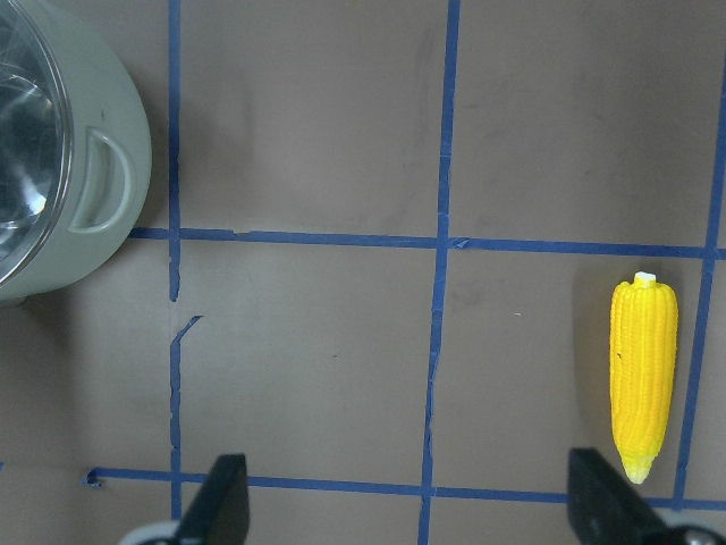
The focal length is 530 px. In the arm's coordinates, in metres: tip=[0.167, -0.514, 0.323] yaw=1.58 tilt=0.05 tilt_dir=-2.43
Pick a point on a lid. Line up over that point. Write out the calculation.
Lid: pixel (34, 105)
Where the gripper would land: (394, 314)
Gap right in the image ≈ -0.283 m
Gap up in the image ≈ 0.184 m
Image right, in the arm's axes = (cos(yaw), sin(yaw)) = (cos(1.58), sin(1.58)) = (-0.009, 1.000)
Image up, in the arm's axes = (-sin(yaw), cos(yaw)) = (-1.000, -0.009)
Move = gap right × image right + gap up × image up = -0.283 × (-0.009, 1.000) + 0.184 × (-1.000, -0.009) = (-0.181, -0.285) m
Goal = tip + move = (0.167, -0.514) + (-0.181, -0.285) = (-0.014, -0.799) m
Length of the move = √((-0.181)² + (-0.285)²) = 0.338 m
Lined up already (within 0.02 m)? 0.338 ≥ 0.02, so no
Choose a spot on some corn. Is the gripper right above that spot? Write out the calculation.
Corn: pixel (643, 311)
Where the gripper would land: (394, 314)
Gap right in the image ≈ 0.201 m
Gap up in the image ≈ 0.005 m
Image right, in the arm's axes = (cos(yaw), sin(yaw)) = (cos(1.58), sin(1.58)) = (-0.009, 1.000)
Image up, in the arm's axes = (-sin(yaw), cos(yaw)) = (-1.000, -0.009)
Move = gap right × image right + gap up × image up = 0.201 × (-0.009, 1.000) + 0.005 × (-1.000, -0.009) = (-0.007, 0.201) m
Goal = tip + move = (0.167, -0.514) + (-0.007, 0.201) = (0.160, -0.313) m
Length of the move = √((-0.007)² + 0.201²) = 0.201 m
Lined up (within 0.02 m)? 0.201 ≥ 0.02, so no
